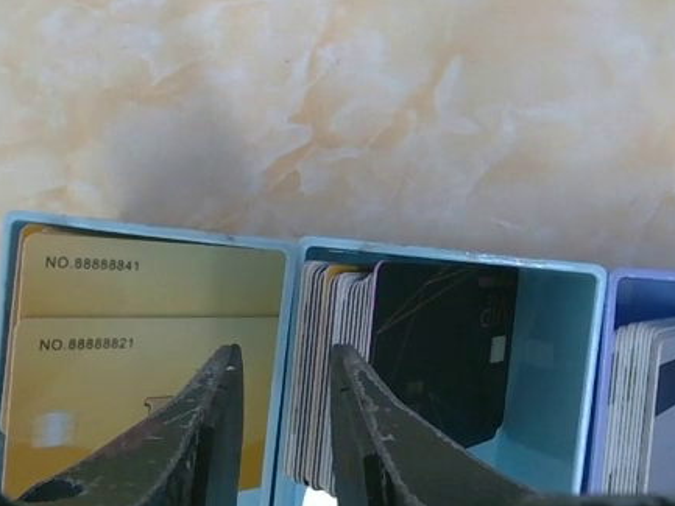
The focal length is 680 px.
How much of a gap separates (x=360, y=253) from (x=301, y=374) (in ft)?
0.107

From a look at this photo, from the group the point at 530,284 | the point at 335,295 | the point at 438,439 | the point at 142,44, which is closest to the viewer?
the point at 438,439

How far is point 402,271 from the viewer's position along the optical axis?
0.546ft

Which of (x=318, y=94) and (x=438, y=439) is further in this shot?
(x=318, y=94)

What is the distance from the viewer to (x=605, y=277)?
162mm

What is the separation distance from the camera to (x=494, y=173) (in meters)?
0.237

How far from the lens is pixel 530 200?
0.237 m

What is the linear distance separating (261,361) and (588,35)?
157 millimetres

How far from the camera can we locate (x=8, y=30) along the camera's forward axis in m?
0.235

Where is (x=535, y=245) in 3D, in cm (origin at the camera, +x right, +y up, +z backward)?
(6.8, 0.3, -23.7)

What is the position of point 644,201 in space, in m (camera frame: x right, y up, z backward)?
(0.105, 0.018, -0.237)

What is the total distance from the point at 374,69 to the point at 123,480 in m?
0.188

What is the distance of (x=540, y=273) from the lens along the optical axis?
0.199 meters

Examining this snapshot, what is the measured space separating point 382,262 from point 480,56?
0.359ft

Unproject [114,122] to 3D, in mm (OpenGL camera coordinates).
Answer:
(-79, 46, -236)

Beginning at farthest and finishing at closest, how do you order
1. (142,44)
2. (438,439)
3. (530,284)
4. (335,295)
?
(142,44)
(530,284)
(335,295)
(438,439)

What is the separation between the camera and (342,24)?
0.236 meters

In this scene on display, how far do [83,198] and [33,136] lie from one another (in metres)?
0.029

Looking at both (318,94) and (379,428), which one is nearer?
(379,428)

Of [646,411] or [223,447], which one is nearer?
[223,447]

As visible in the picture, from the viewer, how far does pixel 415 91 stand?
23.6 cm

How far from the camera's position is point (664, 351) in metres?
0.166

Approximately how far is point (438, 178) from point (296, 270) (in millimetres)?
95
